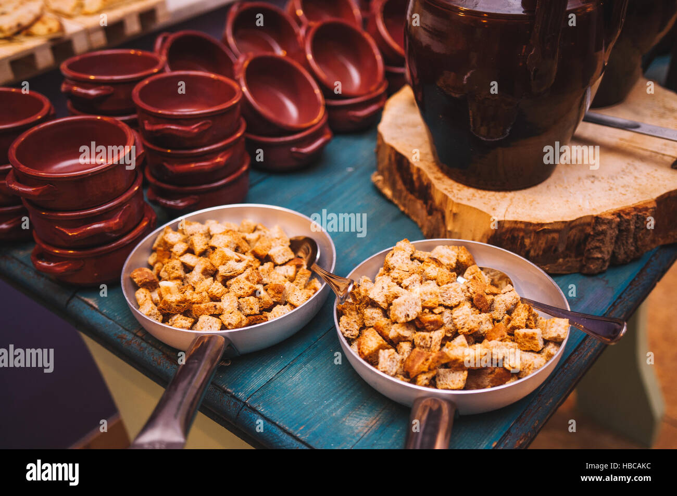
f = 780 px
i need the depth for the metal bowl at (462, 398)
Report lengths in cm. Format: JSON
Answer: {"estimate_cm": 62.2}
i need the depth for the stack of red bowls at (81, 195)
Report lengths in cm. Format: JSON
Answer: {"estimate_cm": 73.4}
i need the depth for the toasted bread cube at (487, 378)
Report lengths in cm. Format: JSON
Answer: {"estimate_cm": 63.8}
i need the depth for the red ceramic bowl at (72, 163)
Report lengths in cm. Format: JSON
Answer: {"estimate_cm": 81.3}
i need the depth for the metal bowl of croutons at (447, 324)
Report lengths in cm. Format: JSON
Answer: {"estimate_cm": 67.4}
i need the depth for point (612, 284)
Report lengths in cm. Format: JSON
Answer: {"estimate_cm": 81.2}
